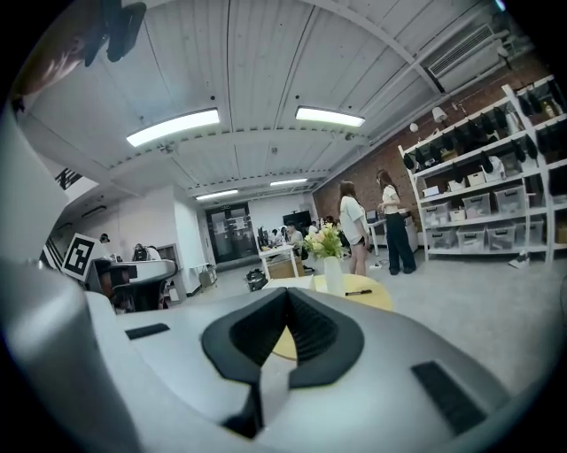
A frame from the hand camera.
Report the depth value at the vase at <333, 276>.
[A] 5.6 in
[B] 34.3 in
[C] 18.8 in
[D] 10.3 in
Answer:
[C] 18.8 in
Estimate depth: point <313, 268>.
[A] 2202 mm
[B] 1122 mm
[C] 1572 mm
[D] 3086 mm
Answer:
[D] 3086 mm
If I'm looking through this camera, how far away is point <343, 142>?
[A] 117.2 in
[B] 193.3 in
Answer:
[A] 117.2 in
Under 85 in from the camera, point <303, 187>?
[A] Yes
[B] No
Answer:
[B] No
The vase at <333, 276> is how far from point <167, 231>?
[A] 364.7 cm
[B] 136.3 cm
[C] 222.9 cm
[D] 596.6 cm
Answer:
[A] 364.7 cm
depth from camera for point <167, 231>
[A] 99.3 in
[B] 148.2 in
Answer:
[A] 99.3 in
